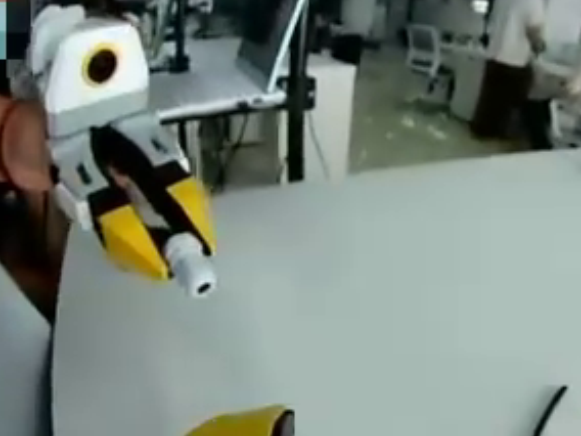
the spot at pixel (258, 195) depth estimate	68cm
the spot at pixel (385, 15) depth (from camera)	503cm
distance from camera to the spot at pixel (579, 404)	29cm
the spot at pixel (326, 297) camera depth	45cm
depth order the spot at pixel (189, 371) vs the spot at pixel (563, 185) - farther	the spot at pixel (563, 185)
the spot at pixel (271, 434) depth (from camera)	10cm
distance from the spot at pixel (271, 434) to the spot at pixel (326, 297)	36cm
